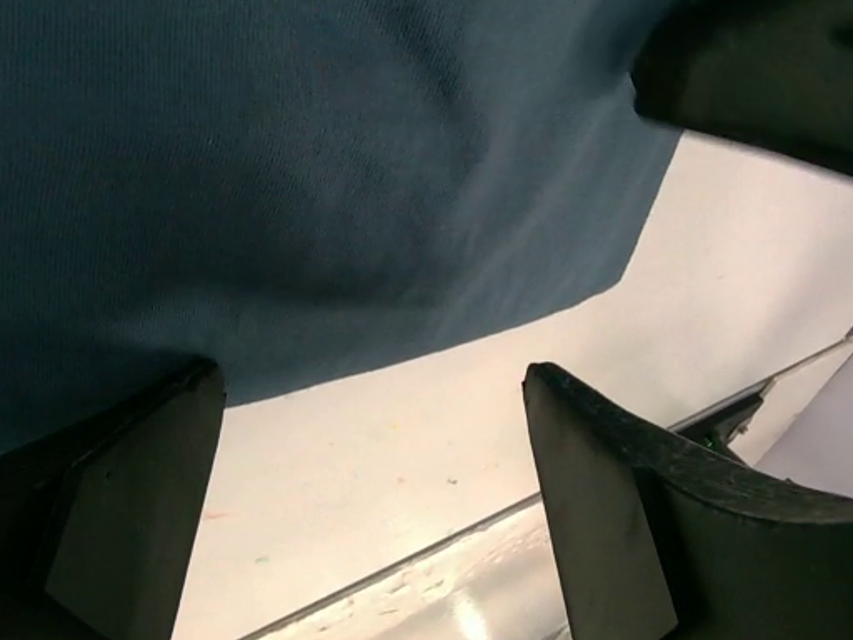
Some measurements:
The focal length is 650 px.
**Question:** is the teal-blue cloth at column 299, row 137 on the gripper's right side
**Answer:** no

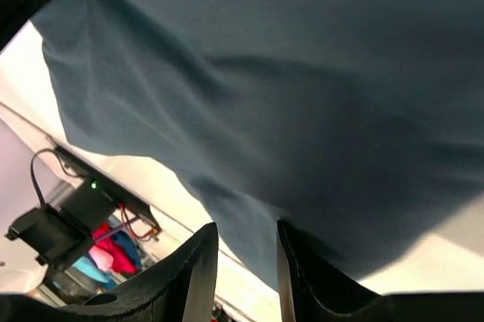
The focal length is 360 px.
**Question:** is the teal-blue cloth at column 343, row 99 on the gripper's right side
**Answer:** yes

